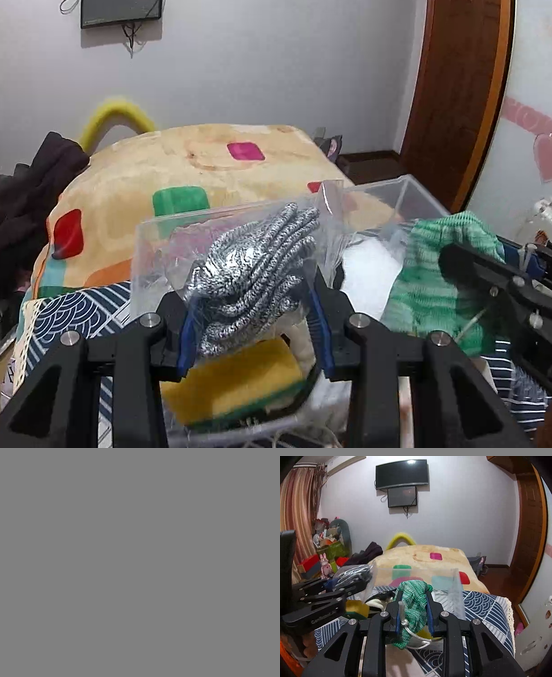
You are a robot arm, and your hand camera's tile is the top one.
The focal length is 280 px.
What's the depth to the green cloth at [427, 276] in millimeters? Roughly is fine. 129 mm
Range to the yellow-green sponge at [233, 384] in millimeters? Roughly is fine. 113 mm
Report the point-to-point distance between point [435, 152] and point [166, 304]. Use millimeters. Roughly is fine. 2216 mm
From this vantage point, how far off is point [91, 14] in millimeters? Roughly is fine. 735 mm
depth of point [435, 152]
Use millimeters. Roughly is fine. 1823 mm
